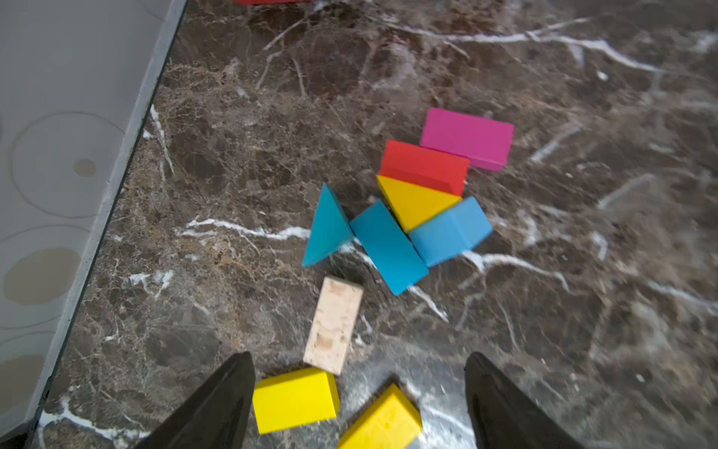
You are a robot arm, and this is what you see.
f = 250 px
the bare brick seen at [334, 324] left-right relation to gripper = Left
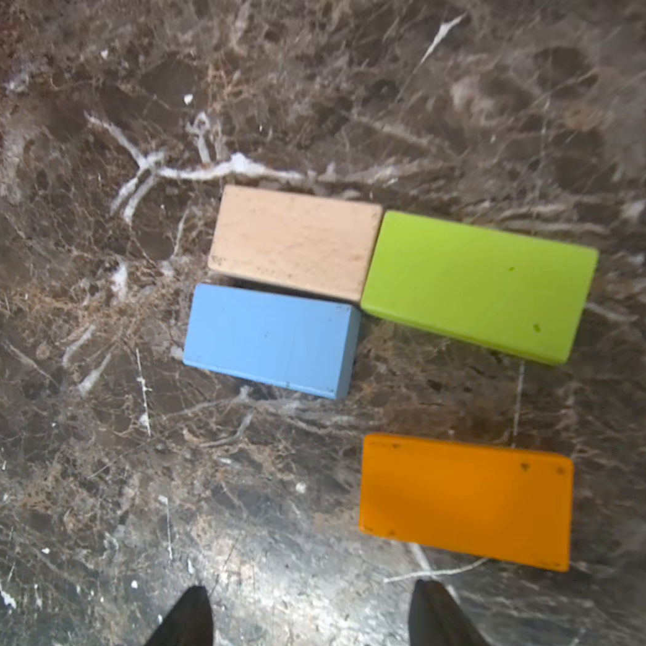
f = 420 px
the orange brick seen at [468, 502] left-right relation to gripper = Right
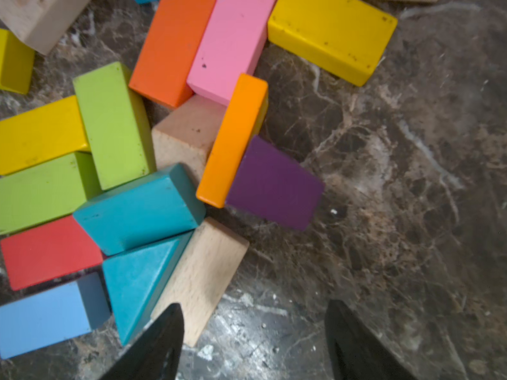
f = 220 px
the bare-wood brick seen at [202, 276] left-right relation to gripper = Left
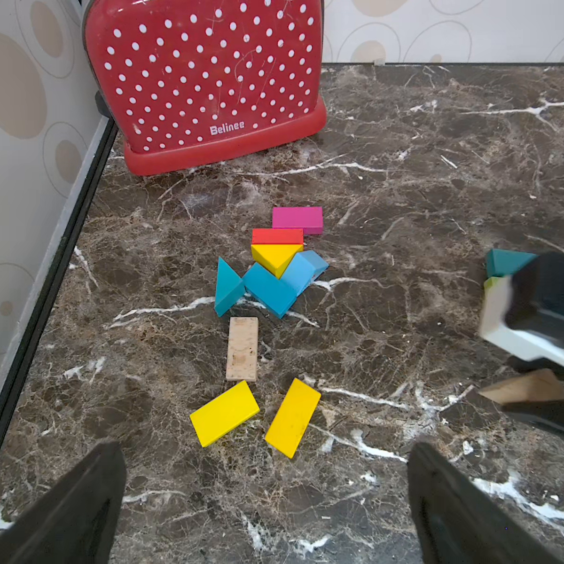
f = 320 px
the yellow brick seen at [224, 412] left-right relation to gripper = Left
